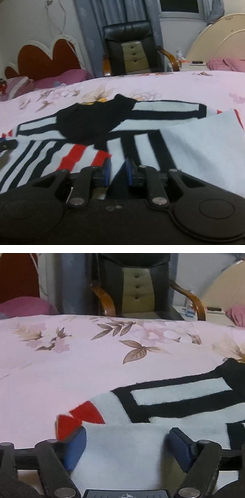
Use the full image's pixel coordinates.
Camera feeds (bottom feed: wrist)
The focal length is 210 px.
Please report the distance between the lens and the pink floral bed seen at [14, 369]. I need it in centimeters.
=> The depth is 22.0 cm.
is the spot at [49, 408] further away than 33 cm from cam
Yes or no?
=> no
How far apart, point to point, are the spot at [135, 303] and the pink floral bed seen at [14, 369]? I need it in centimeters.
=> Around 109.6 cm.
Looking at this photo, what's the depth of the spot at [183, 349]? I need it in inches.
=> Close to 10.8 in.
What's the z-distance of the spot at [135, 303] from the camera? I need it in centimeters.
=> 121.1 cm from the camera.
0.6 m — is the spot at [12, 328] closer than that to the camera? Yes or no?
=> yes
